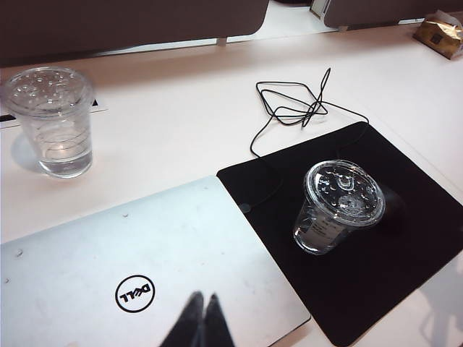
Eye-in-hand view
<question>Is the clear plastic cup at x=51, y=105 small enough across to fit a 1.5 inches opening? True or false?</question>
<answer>false</answer>
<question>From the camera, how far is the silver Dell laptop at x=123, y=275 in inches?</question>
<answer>It's about 14.3 inches away.</answer>
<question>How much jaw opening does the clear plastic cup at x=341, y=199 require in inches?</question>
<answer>My estimate is 4.4 inches.</answer>
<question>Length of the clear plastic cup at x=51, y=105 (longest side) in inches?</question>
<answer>5.4 inches end to end.</answer>
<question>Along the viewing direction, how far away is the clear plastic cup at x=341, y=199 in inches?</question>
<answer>I'd say 14.7 inches.</answer>
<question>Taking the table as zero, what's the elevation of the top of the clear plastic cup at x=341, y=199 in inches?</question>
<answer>It reaches 4.7 inches.</answer>
